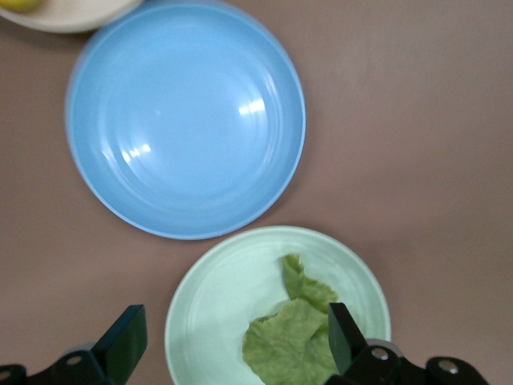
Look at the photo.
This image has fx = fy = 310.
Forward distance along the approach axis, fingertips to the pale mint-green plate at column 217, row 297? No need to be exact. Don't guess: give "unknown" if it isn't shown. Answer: about 94 mm
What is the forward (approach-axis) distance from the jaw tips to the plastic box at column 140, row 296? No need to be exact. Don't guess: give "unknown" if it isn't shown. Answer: unknown
